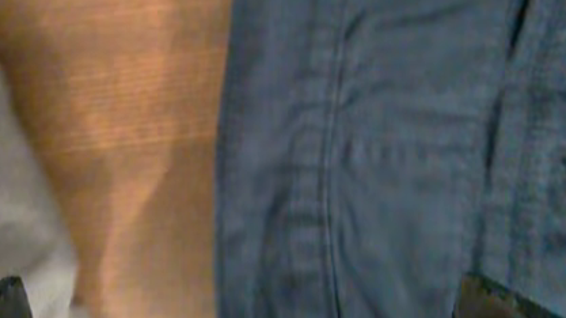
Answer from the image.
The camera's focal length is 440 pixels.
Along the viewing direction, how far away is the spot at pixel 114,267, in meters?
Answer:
0.173 m
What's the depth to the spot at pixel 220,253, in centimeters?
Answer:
17.5 cm
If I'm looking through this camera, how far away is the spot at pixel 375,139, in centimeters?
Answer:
17.7 cm
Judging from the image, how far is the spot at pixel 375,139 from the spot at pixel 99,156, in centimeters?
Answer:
11.0 cm
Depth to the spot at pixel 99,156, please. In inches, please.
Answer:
6.7 in
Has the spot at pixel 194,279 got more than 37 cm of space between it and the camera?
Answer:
no
